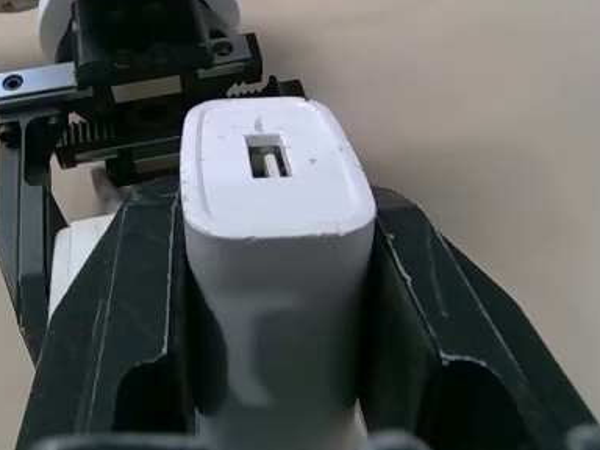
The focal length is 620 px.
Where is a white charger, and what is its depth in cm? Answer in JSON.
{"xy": [277, 199], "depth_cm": 7.0}
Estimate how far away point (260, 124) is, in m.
0.085
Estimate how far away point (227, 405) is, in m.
0.076
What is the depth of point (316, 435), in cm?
7.9
